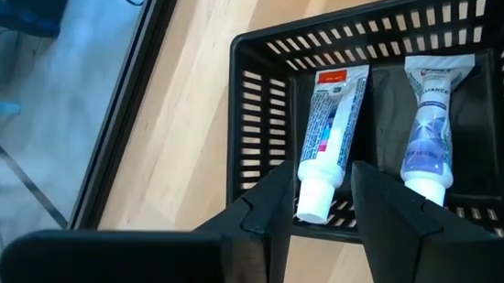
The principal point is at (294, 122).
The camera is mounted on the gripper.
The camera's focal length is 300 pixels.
what's the x/y/z offset of the small white toothpaste tube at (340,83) from the fingertips in cm? camera axes: x right, y down, z forward
(1.9, -4.4, 8.1)
